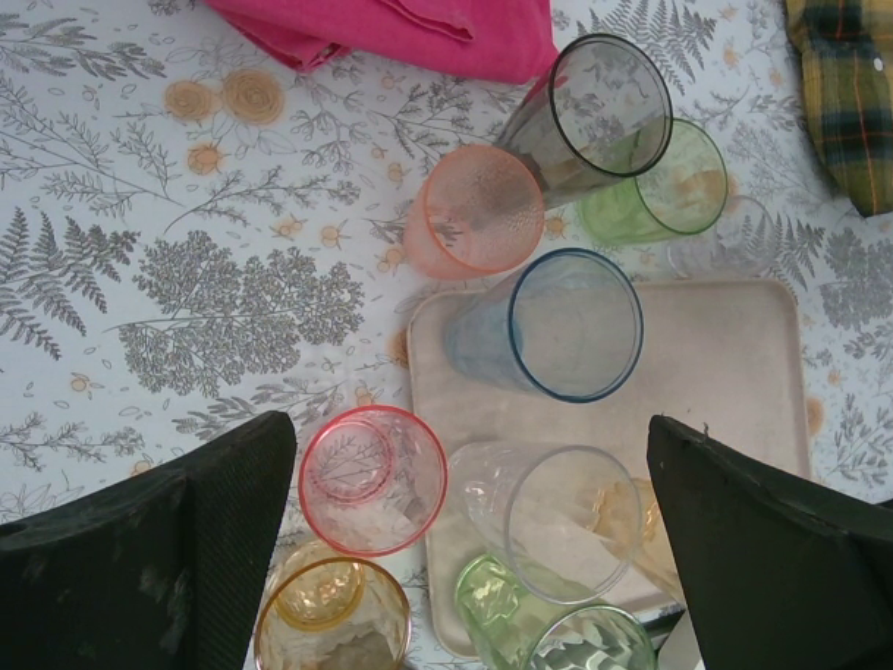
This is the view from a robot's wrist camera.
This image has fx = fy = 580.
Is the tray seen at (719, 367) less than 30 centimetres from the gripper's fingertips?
No.
